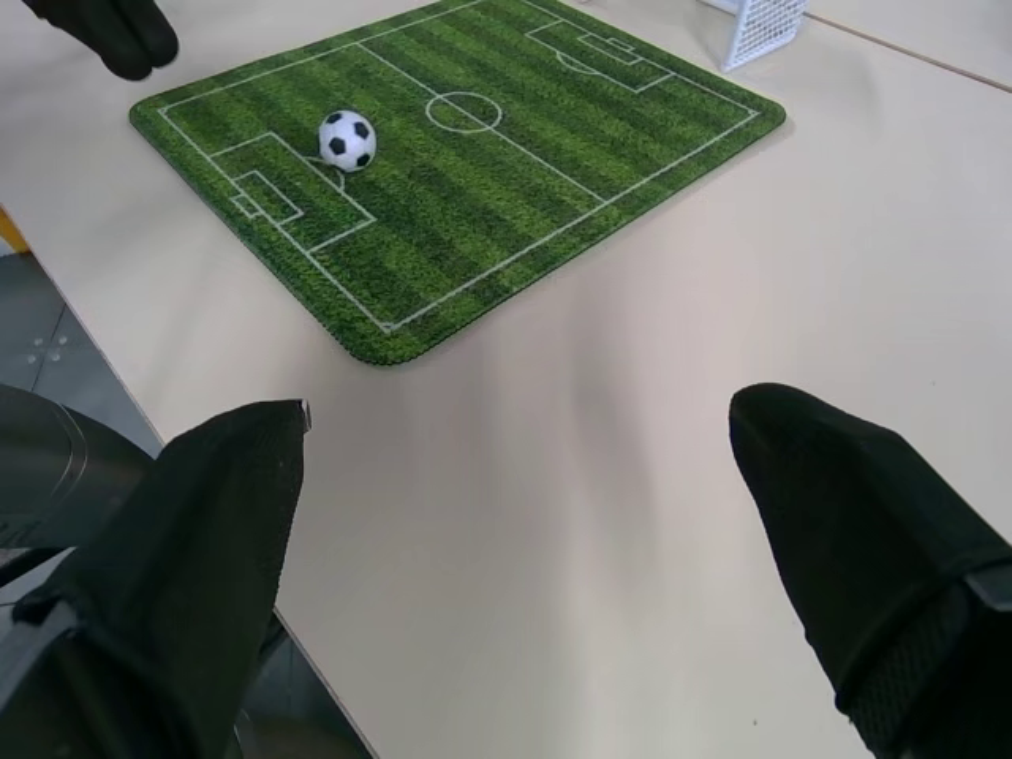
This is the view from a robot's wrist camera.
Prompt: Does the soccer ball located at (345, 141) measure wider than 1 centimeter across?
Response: yes

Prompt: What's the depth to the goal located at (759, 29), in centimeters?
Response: 32.7 centimeters

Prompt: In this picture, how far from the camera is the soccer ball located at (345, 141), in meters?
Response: 0.251 meters

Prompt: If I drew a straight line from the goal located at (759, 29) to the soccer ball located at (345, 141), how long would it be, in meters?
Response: 0.230 meters

